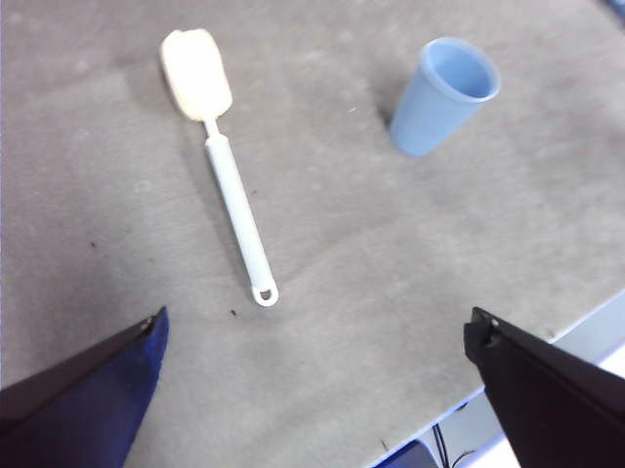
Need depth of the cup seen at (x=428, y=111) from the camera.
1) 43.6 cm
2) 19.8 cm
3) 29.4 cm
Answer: 1
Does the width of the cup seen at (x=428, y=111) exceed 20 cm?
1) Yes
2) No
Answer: 2
